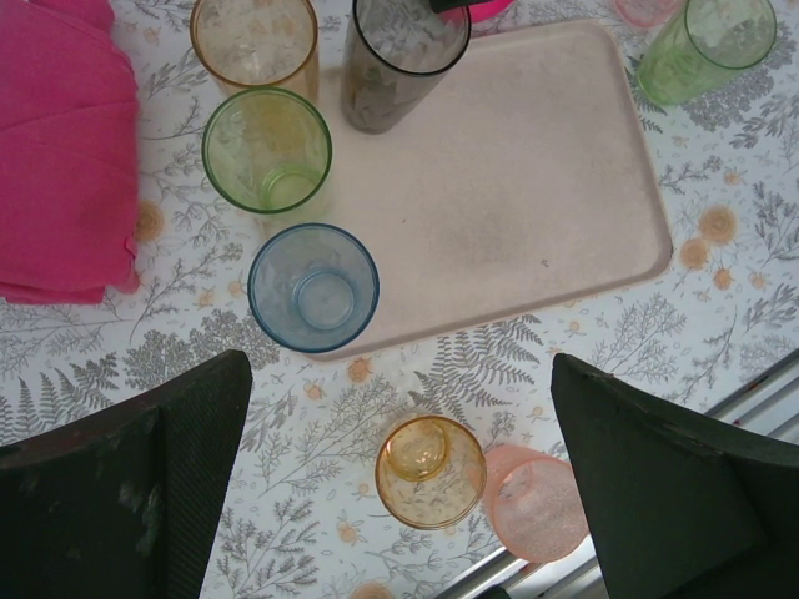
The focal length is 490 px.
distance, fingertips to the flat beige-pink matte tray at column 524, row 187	37.1 centimetres
